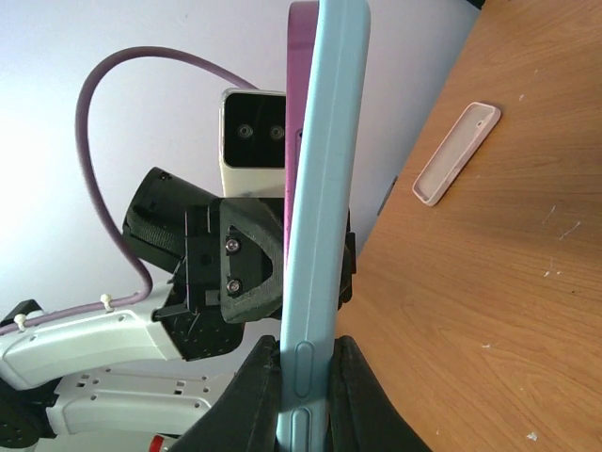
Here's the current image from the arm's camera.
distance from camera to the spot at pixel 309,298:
7.4 centimetres.
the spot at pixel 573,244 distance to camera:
30.1 centimetres.
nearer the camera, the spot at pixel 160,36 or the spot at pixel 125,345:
The spot at pixel 125,345.
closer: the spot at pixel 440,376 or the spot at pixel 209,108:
The spot at pixel 440,376.
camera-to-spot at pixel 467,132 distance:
50.9 centimetres.
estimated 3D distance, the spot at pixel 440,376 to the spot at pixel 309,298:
35.3 centimetres.
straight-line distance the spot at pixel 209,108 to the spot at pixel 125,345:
45.7 centimetres.
